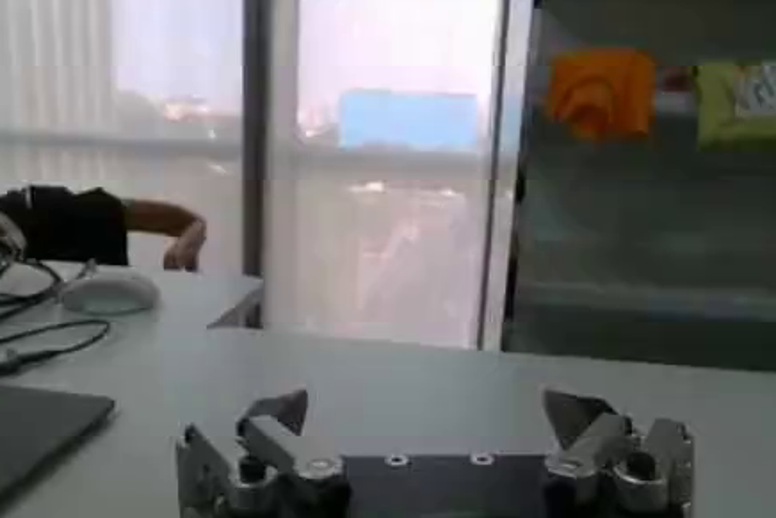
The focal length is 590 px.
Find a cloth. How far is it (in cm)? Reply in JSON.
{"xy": [602, 79], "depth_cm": 102.3}
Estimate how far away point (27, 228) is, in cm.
147.7
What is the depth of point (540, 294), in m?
1.097
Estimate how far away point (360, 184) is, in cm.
171.5
